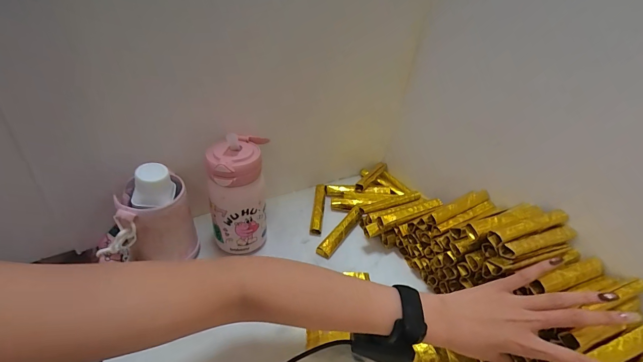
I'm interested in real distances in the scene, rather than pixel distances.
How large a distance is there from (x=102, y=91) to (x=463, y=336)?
502mm

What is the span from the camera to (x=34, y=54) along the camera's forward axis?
1.033 feet

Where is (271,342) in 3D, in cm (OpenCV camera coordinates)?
(-6.4, 20.3, 39.9)

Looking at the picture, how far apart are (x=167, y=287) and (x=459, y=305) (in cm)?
30.0

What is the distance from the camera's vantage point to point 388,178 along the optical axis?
2.354 feet

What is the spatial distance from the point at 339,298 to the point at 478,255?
0.208 m

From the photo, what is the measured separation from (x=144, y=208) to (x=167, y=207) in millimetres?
26

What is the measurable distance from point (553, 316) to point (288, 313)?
0.271 m

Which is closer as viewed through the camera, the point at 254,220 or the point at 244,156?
the point at 244,156

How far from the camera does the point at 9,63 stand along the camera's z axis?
1.058ft

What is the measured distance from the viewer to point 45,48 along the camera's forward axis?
30.9 centimetres

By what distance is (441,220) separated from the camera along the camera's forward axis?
18.36 inches

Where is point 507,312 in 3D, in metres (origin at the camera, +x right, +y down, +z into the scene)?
(0.201, 0.141, 0.341)

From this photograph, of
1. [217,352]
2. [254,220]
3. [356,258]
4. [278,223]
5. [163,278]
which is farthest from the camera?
[278,223]

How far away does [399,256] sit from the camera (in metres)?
0.537

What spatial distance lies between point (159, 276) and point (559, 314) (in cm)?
38.5

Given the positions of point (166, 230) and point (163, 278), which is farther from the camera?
point (166, 230)

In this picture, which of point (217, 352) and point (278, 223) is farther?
point (278, 223)

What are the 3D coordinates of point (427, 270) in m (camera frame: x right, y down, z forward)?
(0.163, 0.138, 0.485)

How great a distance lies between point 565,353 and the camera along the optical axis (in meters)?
0.314

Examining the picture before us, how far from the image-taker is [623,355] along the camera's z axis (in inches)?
13.48

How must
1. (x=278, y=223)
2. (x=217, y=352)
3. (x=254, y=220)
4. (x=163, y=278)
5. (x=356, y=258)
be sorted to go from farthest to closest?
(x=278, y=223) → (x=356, y=258) → (x=254, y=220) → (x=217, y=352) → (x=163, y=278)

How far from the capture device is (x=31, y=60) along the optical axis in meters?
0.320
